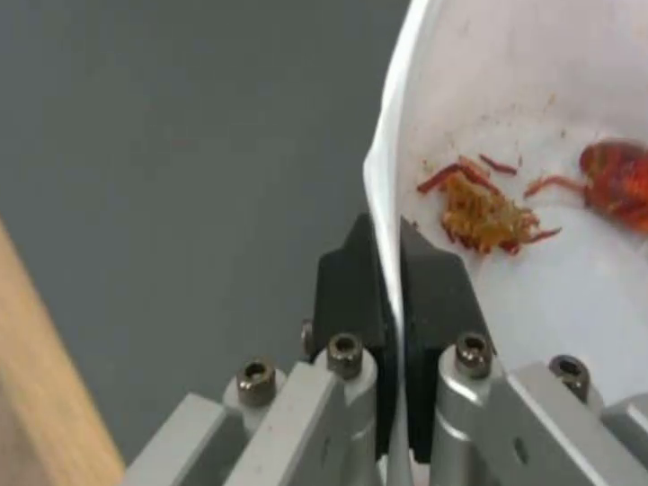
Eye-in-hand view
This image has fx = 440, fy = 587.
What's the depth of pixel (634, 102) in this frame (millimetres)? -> around 177 millimetres
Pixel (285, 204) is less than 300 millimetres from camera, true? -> yes
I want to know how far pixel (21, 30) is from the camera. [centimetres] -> around 25.6 centimetres
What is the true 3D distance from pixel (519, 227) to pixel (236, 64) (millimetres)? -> around 163 millimetres
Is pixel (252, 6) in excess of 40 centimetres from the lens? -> no
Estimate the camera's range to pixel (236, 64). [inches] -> around 9.7 inches
